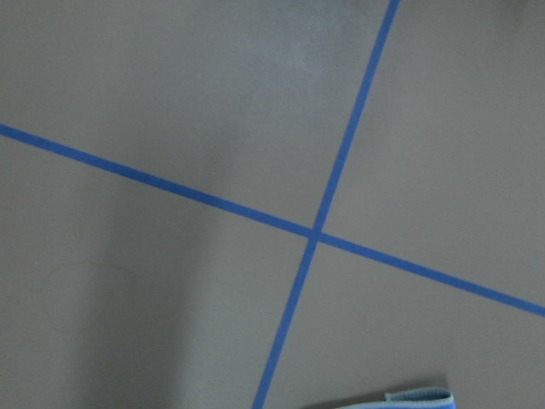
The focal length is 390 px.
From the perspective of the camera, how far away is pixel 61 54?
382 millimetres

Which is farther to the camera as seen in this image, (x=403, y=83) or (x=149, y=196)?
(x=403, y=83)

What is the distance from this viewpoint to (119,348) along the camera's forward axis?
374 millimetres

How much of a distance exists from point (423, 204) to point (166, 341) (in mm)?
293

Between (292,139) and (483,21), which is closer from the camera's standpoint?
(292,139)

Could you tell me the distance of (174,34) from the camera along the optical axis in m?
0.394

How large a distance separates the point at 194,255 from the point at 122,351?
0.369ft

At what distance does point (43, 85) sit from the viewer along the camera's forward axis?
14.91 inches

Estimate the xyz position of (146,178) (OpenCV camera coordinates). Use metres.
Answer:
(-0.124, -0.024, 0.384)

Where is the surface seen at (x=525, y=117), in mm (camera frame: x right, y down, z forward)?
(276, -94, 429)

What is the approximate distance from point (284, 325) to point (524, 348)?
25.8 cm

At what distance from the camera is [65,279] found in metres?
0.372

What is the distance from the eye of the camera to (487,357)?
1.350ft

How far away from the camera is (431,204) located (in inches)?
16.27

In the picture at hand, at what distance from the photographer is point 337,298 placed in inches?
15.67

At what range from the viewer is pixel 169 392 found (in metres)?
0.376

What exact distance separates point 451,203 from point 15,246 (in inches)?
17.10

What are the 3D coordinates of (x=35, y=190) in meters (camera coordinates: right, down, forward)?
(-0.226, -0.012, 0.373)

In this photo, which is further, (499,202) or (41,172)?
(499,202)

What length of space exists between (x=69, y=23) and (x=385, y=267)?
1.304 ft

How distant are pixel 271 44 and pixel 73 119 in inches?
8.22
